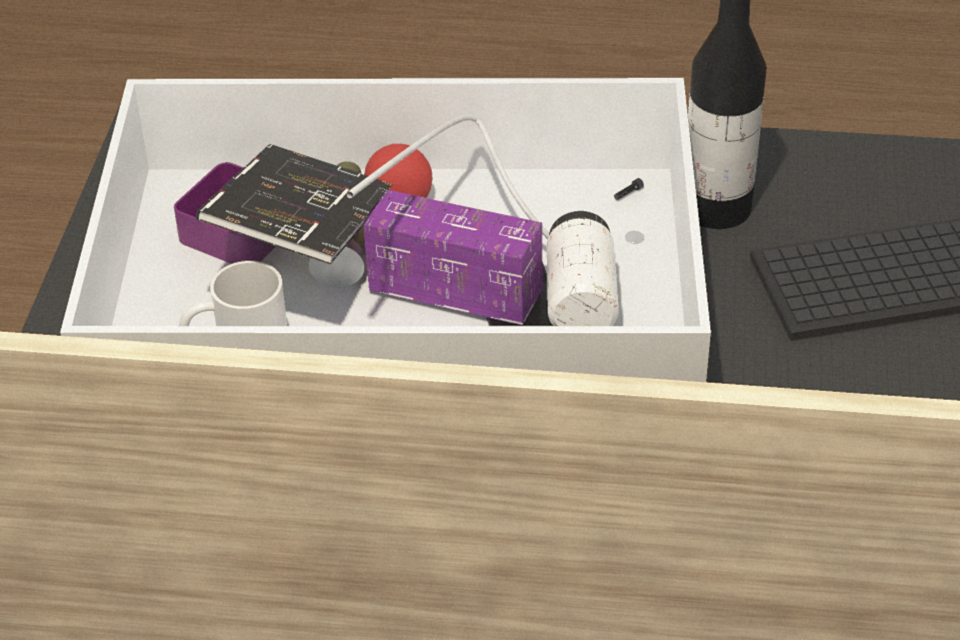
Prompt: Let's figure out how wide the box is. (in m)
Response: Side to side, the width of the box is about 0.1m.

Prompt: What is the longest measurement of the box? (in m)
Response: The real-world length of the box comes to approximately 0.2m.

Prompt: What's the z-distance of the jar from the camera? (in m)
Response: As far as I can tell, the jar is 1.8m from the camera.

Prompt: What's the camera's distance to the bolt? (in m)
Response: The range from the camera to the bolt is 2.1m.

